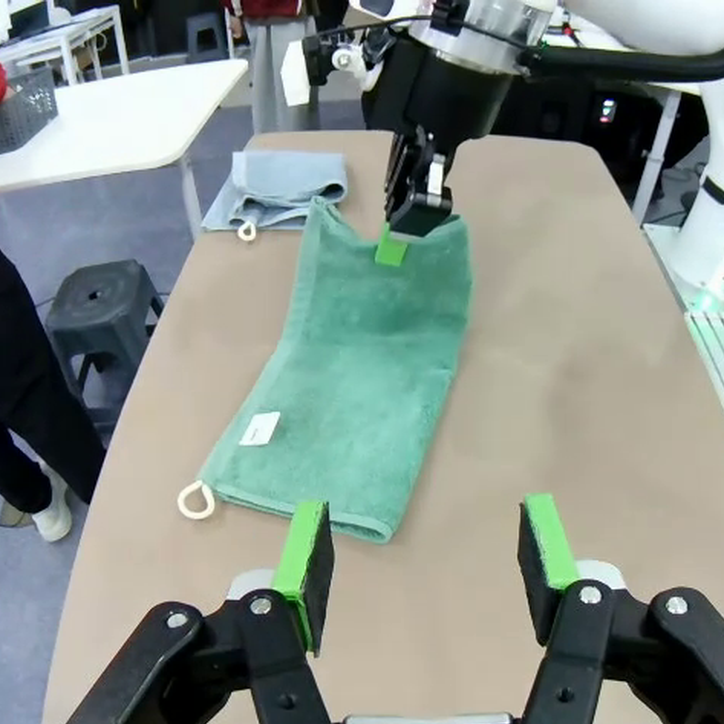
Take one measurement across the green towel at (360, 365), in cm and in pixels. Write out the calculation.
Physical size ≈ 17.8 cm
Opposite edges: (282, 336), (447, 399)
Size in the image = √((447 - 282)² + (399 - 336)²) = 177 px
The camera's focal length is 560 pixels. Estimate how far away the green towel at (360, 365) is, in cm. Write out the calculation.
Depth = focal length · physical size / size in the image = 560 · 17.8 / 177 = 56.3 cm
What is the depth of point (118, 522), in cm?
40.7
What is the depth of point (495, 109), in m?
0.34
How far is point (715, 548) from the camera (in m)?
0.42
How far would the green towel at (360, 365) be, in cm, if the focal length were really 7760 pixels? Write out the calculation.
Depth = focal length · physical size / size in the image = 7760 · 17.8 / 177 = 780.4 cm
